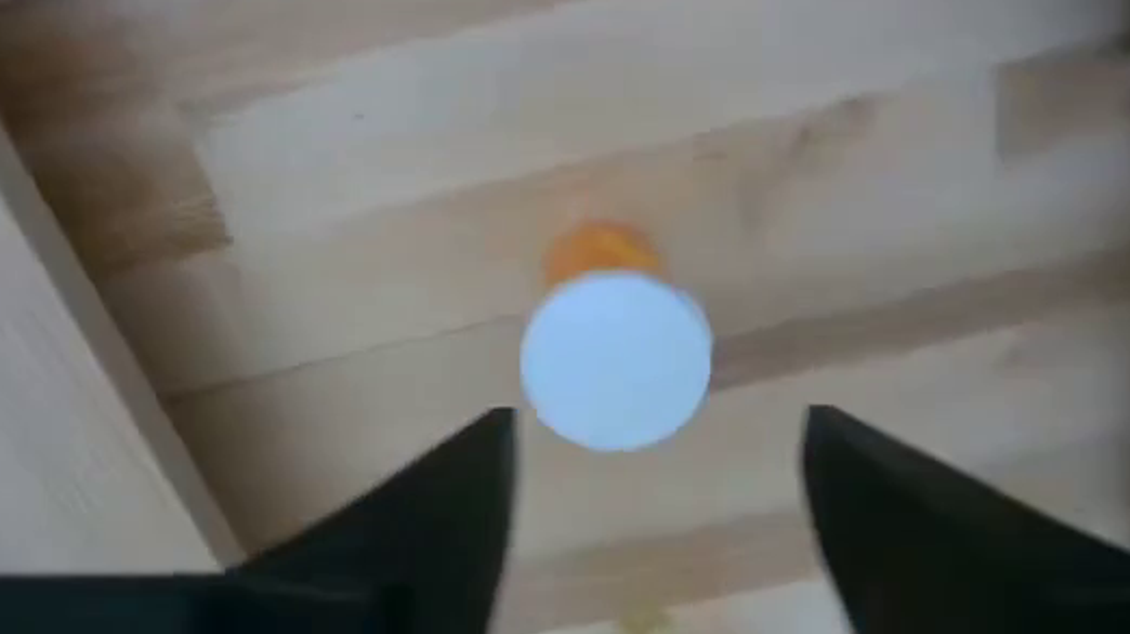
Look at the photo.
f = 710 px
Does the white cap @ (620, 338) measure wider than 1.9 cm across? yep
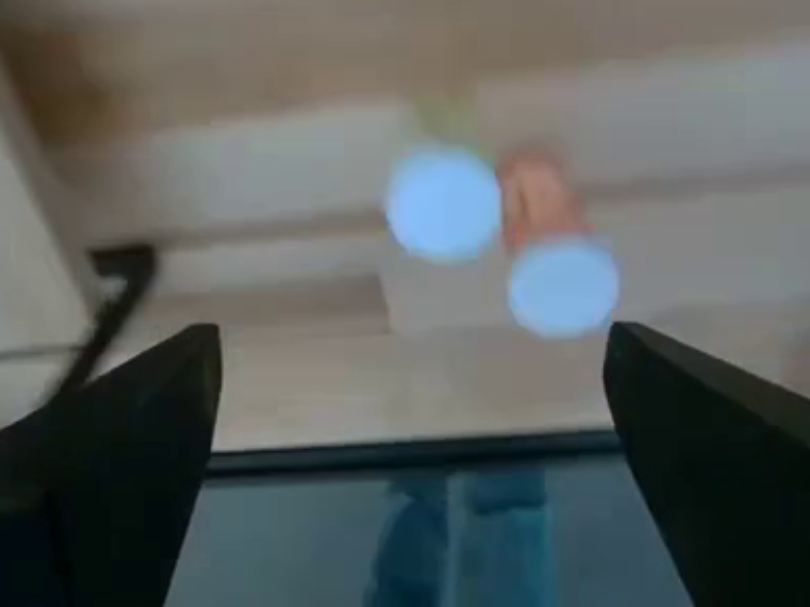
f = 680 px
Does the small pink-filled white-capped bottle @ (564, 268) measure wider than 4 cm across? nope
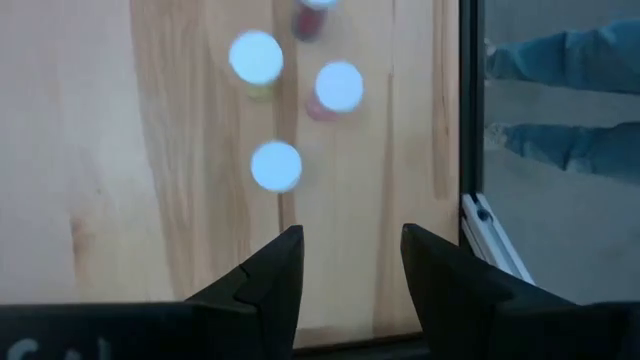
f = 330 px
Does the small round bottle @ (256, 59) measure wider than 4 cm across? nope
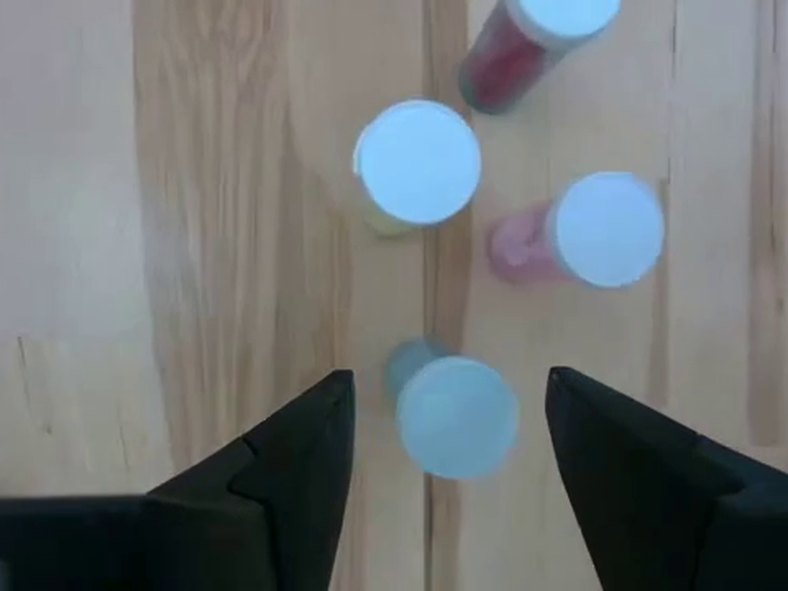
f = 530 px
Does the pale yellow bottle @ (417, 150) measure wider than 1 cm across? yep
